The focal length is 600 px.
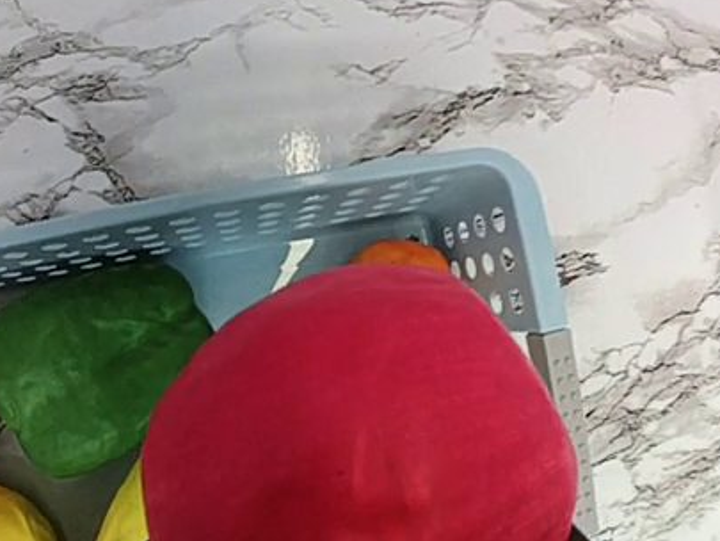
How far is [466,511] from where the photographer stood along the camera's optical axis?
0.236ft

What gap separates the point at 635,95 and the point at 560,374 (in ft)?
0.643

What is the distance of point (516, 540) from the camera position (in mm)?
73

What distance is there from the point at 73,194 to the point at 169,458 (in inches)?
8.11

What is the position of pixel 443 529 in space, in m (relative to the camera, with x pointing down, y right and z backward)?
(0.033, 0.011, -0.071)

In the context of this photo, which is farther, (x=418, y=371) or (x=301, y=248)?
(x=301, y=248)

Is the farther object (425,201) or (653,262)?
(653,262)

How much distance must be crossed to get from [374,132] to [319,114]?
27 mm

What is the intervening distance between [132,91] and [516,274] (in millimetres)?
189

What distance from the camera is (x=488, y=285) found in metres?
0.227

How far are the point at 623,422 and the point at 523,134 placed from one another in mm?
160

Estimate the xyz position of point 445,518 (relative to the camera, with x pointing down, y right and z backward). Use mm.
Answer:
(31, 11, -71)

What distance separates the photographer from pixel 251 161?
265 mm

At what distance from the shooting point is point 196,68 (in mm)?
263

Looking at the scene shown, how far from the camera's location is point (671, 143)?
1.014 ft

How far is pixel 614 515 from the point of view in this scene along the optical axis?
0.941ft

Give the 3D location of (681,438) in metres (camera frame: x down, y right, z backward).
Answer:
(0.096, 0.181, -0.298)

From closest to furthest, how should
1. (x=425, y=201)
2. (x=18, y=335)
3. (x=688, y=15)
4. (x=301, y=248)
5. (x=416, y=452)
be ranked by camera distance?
(x=416, y=452) → (x=18, y=335) → (x=425, y=201) → (x=301, y=248) → (x=688, y=15)

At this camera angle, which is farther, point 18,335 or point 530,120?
point 530,120

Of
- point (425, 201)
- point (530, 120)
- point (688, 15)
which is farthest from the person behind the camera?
point (688, 15)

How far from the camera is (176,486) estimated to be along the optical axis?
0.256ft

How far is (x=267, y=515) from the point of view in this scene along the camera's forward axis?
72 millimetres
